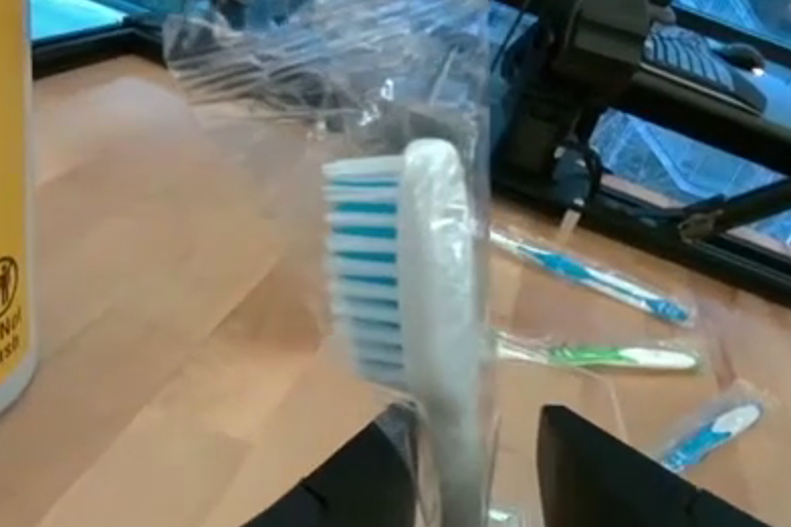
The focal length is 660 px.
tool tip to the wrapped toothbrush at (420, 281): 30 mm
